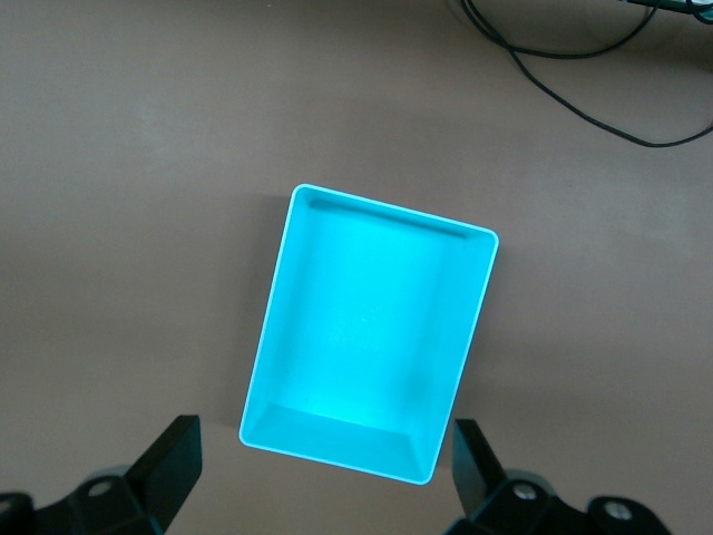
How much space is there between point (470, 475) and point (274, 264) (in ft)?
1.63

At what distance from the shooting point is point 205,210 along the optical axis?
1.911 ft

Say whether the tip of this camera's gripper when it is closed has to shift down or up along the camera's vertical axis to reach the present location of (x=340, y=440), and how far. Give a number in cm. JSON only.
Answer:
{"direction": "down", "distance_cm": 16.7}

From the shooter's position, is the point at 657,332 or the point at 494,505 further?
the point at 657,332

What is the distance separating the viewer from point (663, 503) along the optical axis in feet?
2.09

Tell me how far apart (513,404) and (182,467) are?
1.879ft

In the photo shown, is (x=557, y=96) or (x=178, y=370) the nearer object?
(x=557, y=96)

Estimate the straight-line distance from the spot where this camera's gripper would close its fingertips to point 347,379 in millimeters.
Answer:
459

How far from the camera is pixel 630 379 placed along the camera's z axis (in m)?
0.61

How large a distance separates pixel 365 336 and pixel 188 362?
0.25 m

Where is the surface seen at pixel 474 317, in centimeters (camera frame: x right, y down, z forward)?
(13.1, 5.5, 49.3)

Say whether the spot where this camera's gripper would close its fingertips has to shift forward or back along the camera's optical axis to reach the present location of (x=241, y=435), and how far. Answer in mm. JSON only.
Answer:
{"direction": "forward", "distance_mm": 337}

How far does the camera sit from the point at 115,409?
0.61 meters

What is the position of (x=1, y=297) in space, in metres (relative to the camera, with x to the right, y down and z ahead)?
(-0.496, 0.039, 0.593)

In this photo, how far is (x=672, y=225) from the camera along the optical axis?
1.936ft

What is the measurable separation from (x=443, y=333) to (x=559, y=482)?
288 mm

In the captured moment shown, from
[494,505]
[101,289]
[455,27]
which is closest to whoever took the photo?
[494,505]

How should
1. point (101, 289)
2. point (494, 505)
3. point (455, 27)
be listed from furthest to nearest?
point (101, 289), point (455, 27), point (494, 505)

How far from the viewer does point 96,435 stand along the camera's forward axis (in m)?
0.62

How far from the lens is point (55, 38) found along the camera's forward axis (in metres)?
0.56

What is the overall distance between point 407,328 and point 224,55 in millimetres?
438

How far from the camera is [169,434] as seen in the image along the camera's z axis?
133mm

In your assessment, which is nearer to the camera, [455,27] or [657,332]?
[455,27]

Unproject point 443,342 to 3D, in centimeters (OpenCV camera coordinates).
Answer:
(11.8, 10.2, 60.2)

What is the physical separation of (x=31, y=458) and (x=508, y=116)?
2.719 feet

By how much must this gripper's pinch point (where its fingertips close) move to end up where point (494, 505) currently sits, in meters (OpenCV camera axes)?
(0.042, -0.004, -0.064)

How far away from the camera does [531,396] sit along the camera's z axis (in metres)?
0.62
